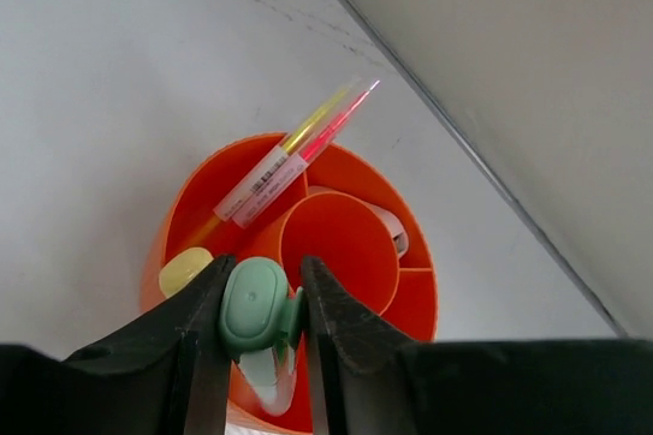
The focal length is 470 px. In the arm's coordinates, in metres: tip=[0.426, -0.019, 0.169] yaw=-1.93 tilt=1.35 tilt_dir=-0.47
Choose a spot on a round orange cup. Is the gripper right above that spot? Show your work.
Round orange cup: pixel (330, 226)
Spot straight below the gripper: (162, 339)
Error right in the image: about 0.059 m
Error up in the image: about 0.046 m
Image right, in the arm's axes = (cos(yaw), sin(yaw)) = (cos(-1.93), sin(-1.93)) = (-0.352, -0.936)
Image up, in the arm's axes = (-sin(yaw), cos(yaw)) = (0.936, -0.352)
Move = error right * image right + error up * image up = 0.059 * (-0.352, -0.936) + 0.046 * (0.936, -0.352) = (0.022, -0.071) m
Target = tip + move = (0.426, -0.019) + (0.022, -0.071) = (0.448, -0.090) m
Length of the move = sqrt(0.022^2 + (-0.071)^2) = 0.074 m
Lined up (within 0.02 m)? 0.074 >= 0.02, so no
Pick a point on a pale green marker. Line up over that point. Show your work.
Pale green marker: pixel (261, 322)
Spot straight below the gripper: (162, 339)
Error right in the image: about -0.014 m (measured in the arm's xy plane; from this camera angle, the point appears right of the landing spot)
Error up in the image: about -0.026 m (measured in the arm's xy plane; from this camera angle, the point appears above the landing spot)
Image right, in the arm's axes = (cos(yaw), sin(yaw)) = (cos(-1.93), sin(-1.93)) = (-0.352, -0.936)
Image up, in the arm's axes = (-sin(yaw), cos(yaw)) = (0.936, -0.352)
Move = error right * image right + error up * image up = -0.014 * (-0.352, -0.936) + (-0.026) * (0.936, -0.352) = (-0.019, 0.022) m
Target = tip + move = (0.426, -0.019) + (-0.019, 0.022) = (0.407, 0.003) m
Length of the move = sqrt((-0.019)^2 + 0.022^2) = 0.029 m
Lined up to begin with (within 0.02 m)? 0.029 >= 0.02, so no
